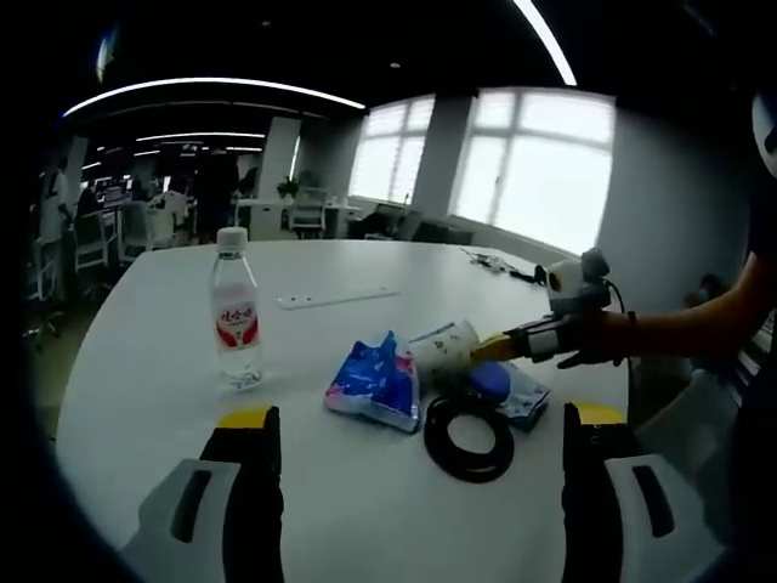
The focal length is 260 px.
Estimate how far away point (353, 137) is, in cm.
408.3
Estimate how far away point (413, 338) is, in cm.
44.3
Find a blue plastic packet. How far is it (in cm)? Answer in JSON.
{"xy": [373, 385], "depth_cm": 27.5}
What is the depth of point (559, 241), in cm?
213.5
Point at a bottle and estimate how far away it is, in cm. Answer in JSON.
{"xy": [233, 284], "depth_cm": 19.4}
